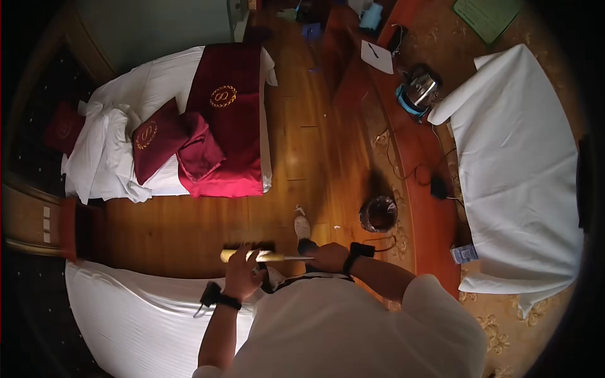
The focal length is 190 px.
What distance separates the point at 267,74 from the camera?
159.2cm

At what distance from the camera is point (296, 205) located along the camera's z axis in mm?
1442

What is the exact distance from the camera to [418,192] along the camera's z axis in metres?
0.733

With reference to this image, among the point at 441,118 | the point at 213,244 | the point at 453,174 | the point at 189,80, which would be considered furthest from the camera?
the point at 213,244

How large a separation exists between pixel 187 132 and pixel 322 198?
1056 millimetres

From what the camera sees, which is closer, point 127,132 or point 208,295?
point 208,295

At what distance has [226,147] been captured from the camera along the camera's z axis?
102.2 cm

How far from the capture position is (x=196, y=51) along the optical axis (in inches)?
45.72

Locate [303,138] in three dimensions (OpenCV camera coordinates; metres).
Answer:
(0.055, -0.383, 1.582)

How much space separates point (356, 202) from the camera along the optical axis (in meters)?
1.479

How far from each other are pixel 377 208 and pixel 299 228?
57.4cm

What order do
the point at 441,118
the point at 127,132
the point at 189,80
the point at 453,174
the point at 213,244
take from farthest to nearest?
the point at 213,244
the point at 189,80
the point at 127,132
the point at 453,174
the point at 441,118

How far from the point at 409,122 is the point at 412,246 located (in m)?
0.594

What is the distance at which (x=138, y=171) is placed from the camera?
0.908 m

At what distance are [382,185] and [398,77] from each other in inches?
31.97

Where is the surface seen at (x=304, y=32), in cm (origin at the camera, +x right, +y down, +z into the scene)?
(9.2, -185.5, 182.4)

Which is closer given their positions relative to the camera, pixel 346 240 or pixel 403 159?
pixel 403 159

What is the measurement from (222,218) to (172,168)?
1.819 feet

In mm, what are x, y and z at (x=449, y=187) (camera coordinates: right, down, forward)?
(732, 13, 720)

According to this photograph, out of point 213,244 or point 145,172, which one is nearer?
point 145,172

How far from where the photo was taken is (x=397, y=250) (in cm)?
121.1

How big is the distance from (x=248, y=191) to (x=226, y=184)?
14.8 centimetres

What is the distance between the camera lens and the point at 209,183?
104.6cm
